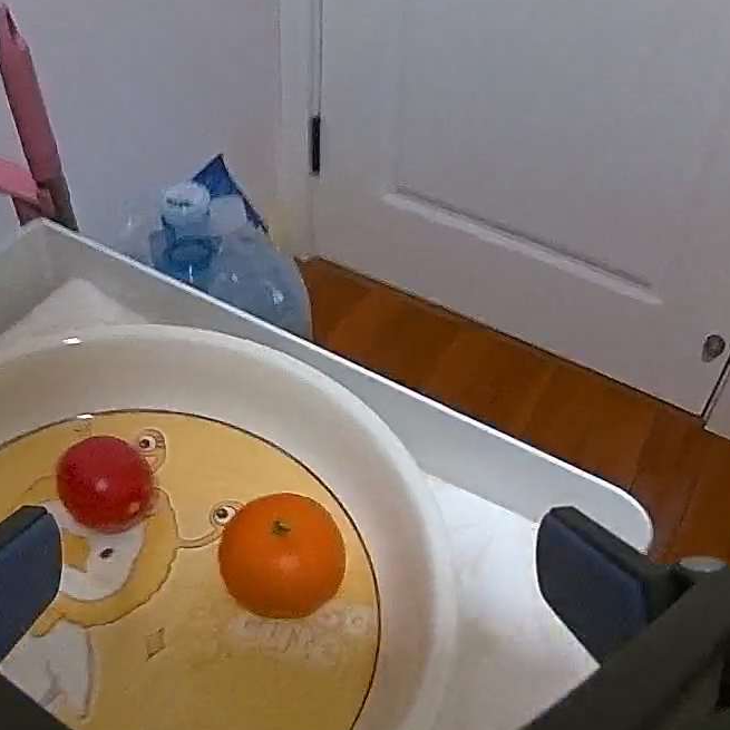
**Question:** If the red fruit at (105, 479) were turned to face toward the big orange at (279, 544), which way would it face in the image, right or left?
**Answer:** right

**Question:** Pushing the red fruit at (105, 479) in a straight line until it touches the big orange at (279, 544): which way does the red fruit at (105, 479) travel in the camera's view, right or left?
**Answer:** right

